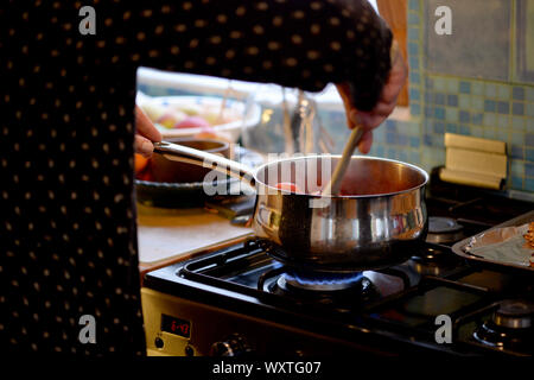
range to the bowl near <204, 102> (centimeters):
257.5
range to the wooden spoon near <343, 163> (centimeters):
150.8
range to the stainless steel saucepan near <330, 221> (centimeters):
149.9
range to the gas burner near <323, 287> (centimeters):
158.5
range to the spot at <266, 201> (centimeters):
155.4
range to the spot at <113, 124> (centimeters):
141.6
